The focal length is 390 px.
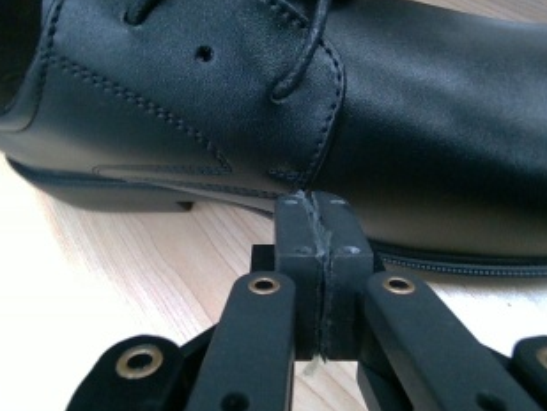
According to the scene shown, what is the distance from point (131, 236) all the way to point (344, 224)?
0.125 metres

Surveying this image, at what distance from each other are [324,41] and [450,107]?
0.036 m

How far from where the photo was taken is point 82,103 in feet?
0.339

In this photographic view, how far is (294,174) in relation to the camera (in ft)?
0.367

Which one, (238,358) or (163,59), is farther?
(163,59)

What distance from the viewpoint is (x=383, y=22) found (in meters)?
0.107

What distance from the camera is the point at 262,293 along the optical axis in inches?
2.78

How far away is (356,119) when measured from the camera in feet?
0.324

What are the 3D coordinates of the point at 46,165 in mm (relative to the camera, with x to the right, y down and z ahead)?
(-94, -16, 158)

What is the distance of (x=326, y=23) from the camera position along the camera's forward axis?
0.330 feet

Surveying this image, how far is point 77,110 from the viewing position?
0.348 feet

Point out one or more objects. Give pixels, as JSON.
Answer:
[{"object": "laces", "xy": [314, 43]}]

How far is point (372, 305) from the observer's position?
7.0cm

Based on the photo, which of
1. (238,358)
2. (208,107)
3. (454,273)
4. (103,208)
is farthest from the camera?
(103,208)

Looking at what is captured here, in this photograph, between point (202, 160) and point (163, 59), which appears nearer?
point (163, 59)

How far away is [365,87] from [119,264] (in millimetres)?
136

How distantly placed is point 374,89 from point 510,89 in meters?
0.037

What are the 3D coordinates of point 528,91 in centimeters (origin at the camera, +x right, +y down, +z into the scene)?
(6.7, -3.0, 10.0)
